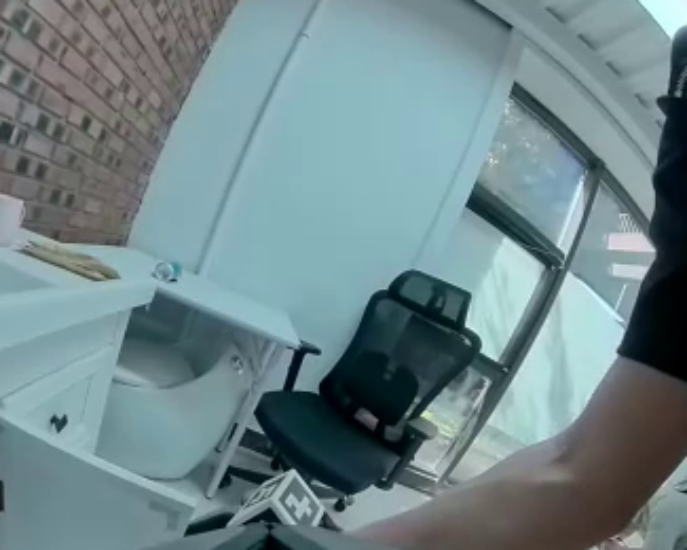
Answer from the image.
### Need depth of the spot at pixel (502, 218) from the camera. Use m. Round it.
2.0 metres

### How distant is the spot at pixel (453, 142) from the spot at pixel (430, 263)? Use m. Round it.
0.6 metres

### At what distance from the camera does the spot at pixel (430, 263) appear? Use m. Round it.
1.6 metres

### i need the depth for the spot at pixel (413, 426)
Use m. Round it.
1.0 metres

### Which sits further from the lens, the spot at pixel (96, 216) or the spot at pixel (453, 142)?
the spot at pixel (453, 142)

